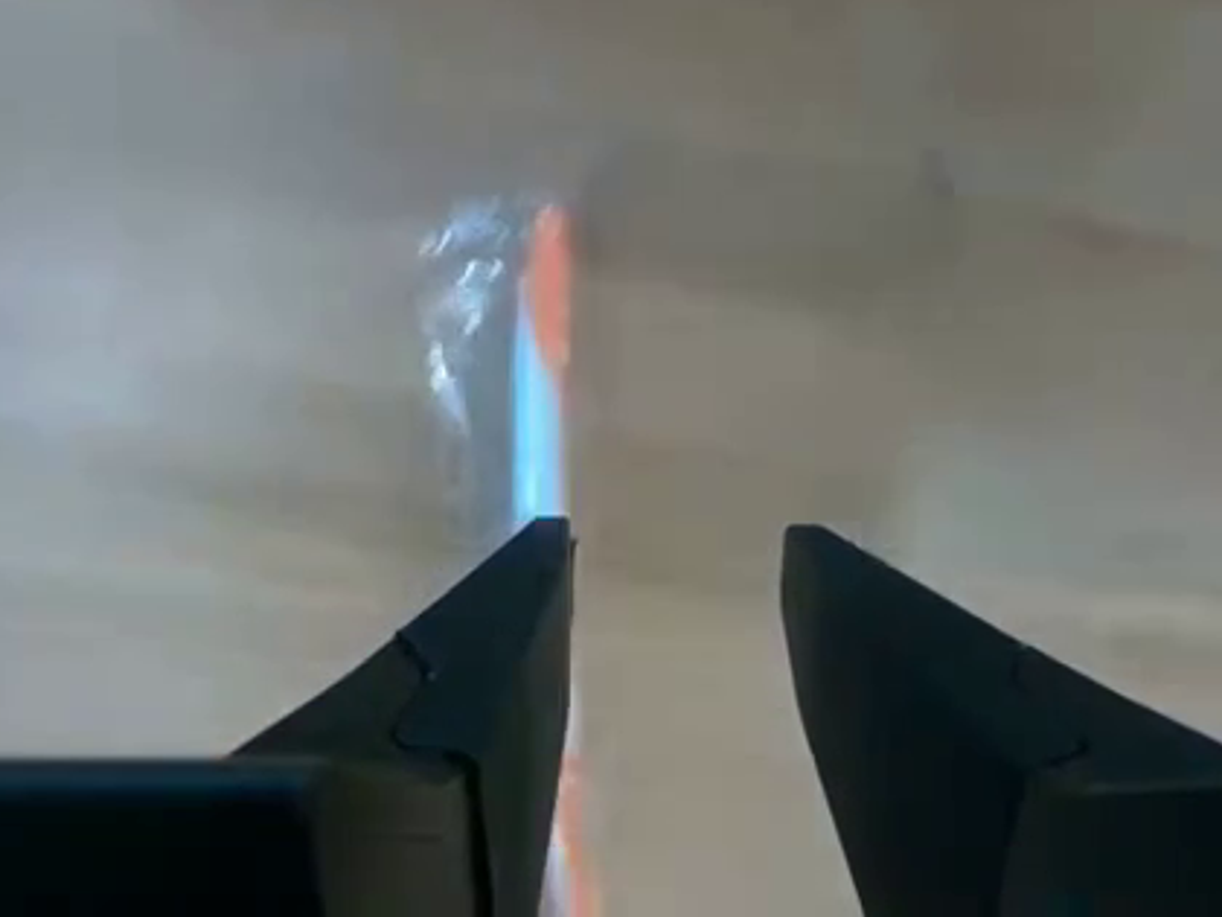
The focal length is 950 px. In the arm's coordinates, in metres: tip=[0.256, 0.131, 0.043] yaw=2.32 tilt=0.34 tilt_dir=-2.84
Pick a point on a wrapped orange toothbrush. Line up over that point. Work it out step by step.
Wrapped orange toothbrush: pixel (545, 368)
Where the gripper would land: (614, 509)
Error right in the picture ~ -0.011 m
Error up in the picture ~ 0.022 m
Picture right, in the arm's axes = (cos(yaw), sin(yaw)) = (cos(2.32), sin(2.32)) = (-0.681, 0.732)
Picture up, in the arm's axes = (-sin(yaw), cos(yaw)) = (-0.732, -0.681)
Move = error right * picture right + error up * picture up = -0.011 * (-0.681, 0.732) + 0.022 * (-0.732, -0.681) = (-0.009, -0.023) m
New position = tip + move = (0.256, 0.131) + (-0.009, -0.023) = (0.247, 0.108) m
Length of the move = sqrt((-0.009)**2 + (-0.023)**2) = 0.025 m
Already lined up (within 0.02 m)? 0.025 >= 0.02, so no
